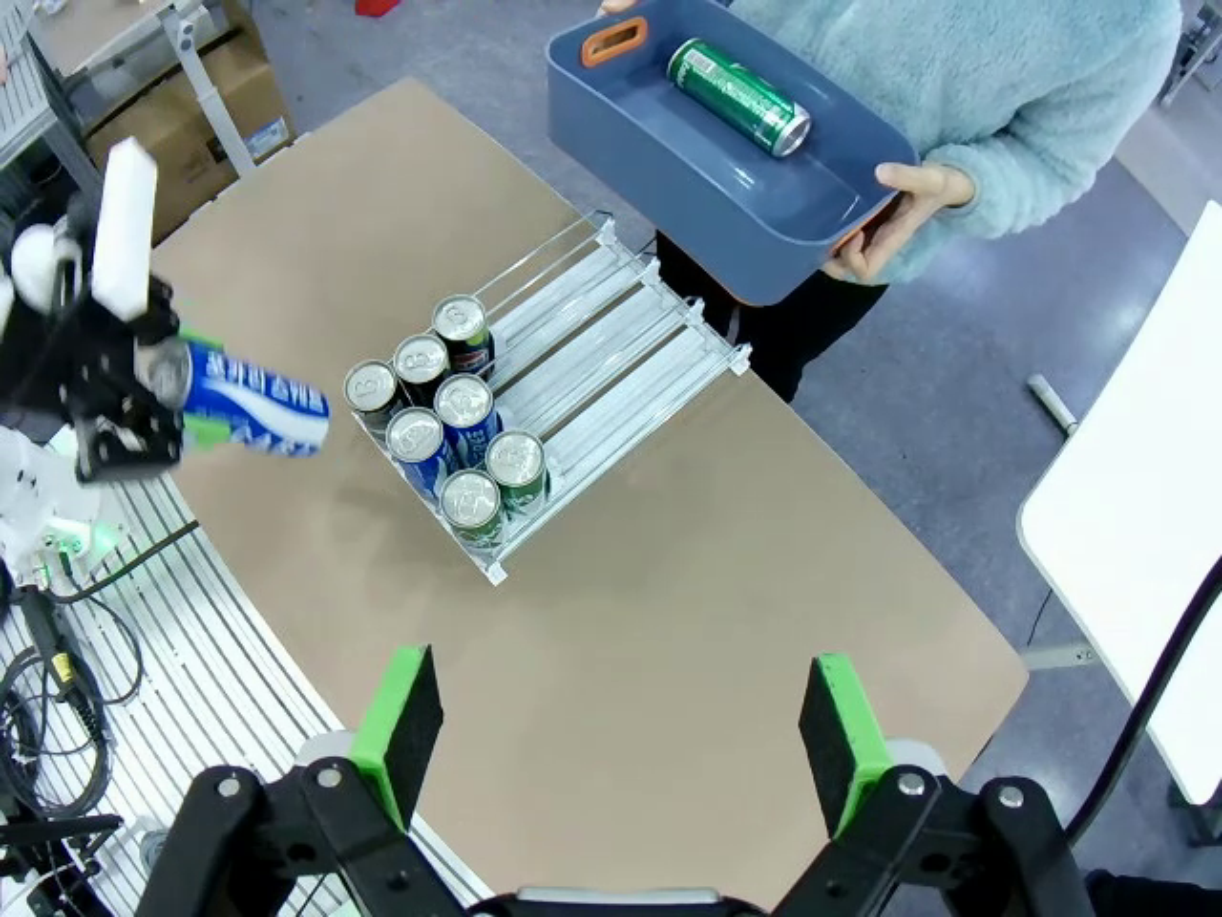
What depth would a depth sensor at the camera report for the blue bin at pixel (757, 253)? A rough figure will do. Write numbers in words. twenty inches
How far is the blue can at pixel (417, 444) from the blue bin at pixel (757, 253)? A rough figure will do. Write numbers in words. thirteen inches
